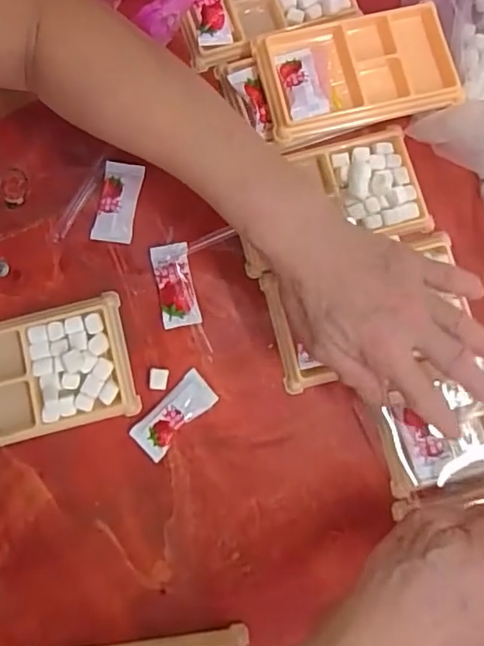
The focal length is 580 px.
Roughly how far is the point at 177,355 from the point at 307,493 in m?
0.123

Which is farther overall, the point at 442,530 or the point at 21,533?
the point at 21,533

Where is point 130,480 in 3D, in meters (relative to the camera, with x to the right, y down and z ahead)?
(-0.074, 0.097, 0.410)

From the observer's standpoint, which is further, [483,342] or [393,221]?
[393,221]

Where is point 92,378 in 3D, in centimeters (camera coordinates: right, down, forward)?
(-10.0, 3.3, 39.8)

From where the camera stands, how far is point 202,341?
41.0cm

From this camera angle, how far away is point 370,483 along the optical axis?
0.425 metres

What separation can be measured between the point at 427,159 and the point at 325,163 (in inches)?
2.93

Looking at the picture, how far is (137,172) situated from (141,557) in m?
0.252

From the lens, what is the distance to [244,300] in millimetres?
418

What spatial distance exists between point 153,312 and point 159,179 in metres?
0.095

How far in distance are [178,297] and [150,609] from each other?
19.5cm

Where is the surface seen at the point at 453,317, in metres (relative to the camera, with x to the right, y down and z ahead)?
(0.124, -0.007, 0.358)

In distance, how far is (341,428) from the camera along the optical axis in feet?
1.393

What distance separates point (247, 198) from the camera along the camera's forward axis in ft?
1.061

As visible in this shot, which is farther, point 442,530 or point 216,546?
point 216,546

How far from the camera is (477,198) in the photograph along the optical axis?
41.9 centimetres

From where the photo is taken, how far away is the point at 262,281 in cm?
41.3

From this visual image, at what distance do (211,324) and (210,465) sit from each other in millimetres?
91

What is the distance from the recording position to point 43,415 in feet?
1.283

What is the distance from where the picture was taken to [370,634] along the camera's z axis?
1.092ft
